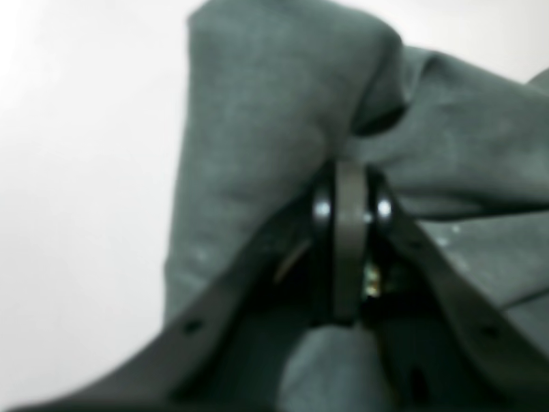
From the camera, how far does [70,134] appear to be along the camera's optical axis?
4.67 inches

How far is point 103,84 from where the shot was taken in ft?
0.40

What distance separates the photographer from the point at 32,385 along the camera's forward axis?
11.1 cm

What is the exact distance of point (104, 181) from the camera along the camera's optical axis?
0.396 ft

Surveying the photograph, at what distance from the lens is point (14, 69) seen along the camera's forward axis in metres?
0.12

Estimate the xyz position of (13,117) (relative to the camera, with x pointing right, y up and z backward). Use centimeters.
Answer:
(-6.9, 2.4, -11.4)

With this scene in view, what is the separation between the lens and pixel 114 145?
0.12 m

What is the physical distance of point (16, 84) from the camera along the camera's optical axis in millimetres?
115

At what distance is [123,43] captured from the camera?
0.412 ft

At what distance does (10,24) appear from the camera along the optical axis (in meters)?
0.12
